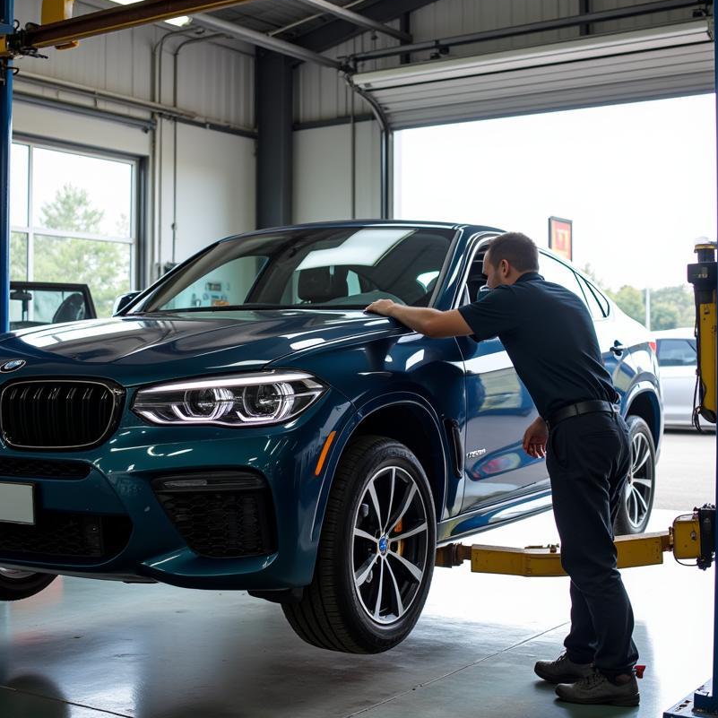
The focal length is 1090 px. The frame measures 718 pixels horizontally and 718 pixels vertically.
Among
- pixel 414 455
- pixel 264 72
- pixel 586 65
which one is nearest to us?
pixel 414 455

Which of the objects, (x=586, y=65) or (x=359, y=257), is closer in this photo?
(x=359, y=257)

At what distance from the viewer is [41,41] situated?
5.18 metres

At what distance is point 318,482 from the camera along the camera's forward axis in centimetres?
325

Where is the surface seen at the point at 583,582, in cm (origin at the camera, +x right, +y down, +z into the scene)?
(75, 74, 366)

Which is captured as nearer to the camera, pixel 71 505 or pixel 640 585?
pixel 71 505

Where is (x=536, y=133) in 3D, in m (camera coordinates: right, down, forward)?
(4.85, -6.18, 30.10)

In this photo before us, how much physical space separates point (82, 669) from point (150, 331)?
1.29 metres

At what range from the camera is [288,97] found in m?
17.4

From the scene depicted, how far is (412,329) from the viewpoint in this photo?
3.82 metres

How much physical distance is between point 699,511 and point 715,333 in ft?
1.95

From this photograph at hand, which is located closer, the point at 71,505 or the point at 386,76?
the point at 71,505

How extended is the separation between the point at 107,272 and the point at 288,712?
1274 cm

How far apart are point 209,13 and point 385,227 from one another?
10846mm

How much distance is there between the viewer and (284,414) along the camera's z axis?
126 inches

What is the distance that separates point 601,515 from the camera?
3661 millimetres

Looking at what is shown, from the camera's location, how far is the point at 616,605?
11.9 feet

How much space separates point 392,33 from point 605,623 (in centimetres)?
1313

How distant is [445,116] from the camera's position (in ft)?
49.4

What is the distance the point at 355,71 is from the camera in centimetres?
1527

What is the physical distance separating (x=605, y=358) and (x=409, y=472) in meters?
1.98

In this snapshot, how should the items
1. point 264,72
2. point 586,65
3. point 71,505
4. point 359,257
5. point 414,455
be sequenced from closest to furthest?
point 71,505
point 414,455
point 359,257
point 586,65
point 264,72

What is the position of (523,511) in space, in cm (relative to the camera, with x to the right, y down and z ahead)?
(71, 66, 474)
